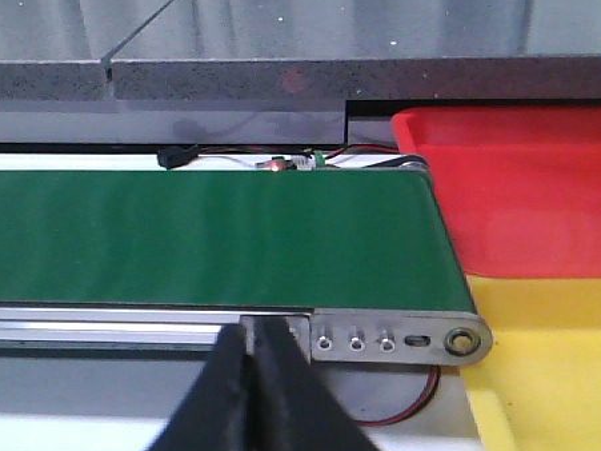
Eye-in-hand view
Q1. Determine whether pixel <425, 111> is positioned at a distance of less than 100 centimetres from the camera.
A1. Yes.

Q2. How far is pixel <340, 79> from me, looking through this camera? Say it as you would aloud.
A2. Fifty-nine centimetres.

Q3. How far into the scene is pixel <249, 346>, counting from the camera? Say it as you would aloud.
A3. Ten centimetres.

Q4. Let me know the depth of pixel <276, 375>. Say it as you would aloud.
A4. Nine centimetres.

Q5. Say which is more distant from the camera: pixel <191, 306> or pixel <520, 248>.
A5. Pixel <520, 248>.

